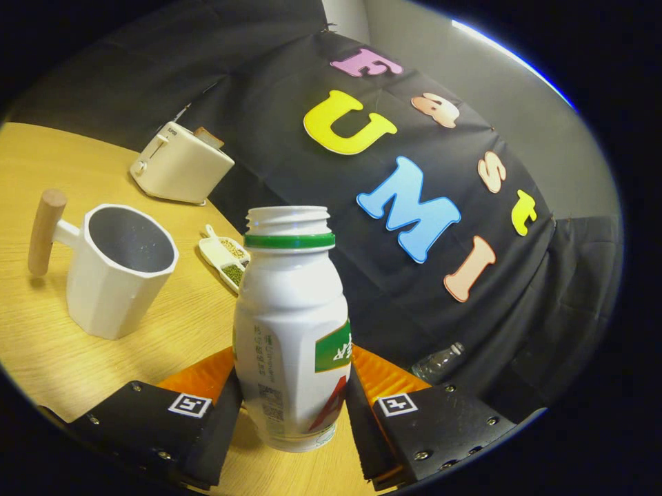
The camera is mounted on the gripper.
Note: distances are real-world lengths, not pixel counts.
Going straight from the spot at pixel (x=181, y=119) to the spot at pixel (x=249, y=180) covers 23.0 inches.
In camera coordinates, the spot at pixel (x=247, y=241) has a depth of 3.5 inches.
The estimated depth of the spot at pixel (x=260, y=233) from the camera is 3.4 inches.
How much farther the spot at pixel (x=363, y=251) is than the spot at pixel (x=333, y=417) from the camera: 26.1 inches.
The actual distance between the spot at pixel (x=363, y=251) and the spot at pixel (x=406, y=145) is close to 19.9 inches.
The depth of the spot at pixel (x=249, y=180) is 29.6 inches.
